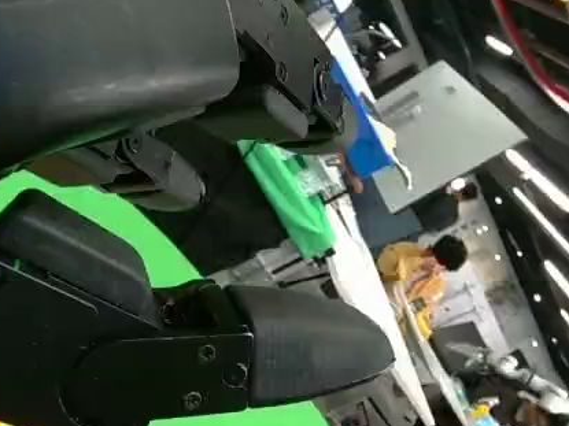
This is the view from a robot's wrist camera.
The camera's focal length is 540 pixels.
Question: For this image, determine the depth of the spot at (283, 166).
Answer: From the look of it, the spot at (283, 166) is 0.98 m from the camera.

Question: The spot at (488, 110): less than 0.75 m from camera? Return a boolean.
Answer: False

Question: Tell me which of the spot at (357, 158) and the spot at (502, 6) sits nearer to the lens.
Answer: Of the spot at (502, 6) and the spot at (357, 158), the one nearer the lens is the spot at (357, 158).

Question: Which of the spot at (492, 76) and the spot at (476, 108) is at the front, depth-wise?
Answer: Checking the spot at (492, 76) against the spot at (476, 108), the one with less depth is the spot at (476, 108).

